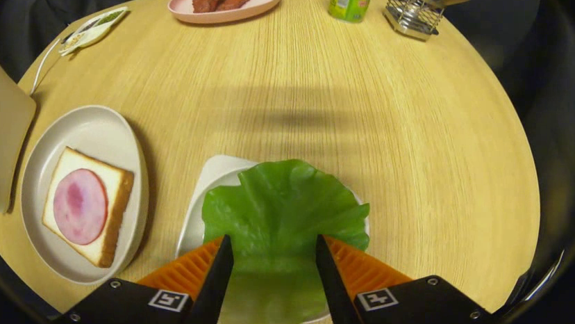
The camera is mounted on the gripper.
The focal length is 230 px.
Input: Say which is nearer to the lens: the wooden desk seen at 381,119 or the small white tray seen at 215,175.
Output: small white tray
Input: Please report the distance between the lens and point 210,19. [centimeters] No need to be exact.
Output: 24
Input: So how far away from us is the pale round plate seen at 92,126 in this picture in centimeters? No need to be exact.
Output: 17
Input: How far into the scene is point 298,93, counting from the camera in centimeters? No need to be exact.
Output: 21
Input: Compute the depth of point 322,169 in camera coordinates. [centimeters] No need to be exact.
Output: 18
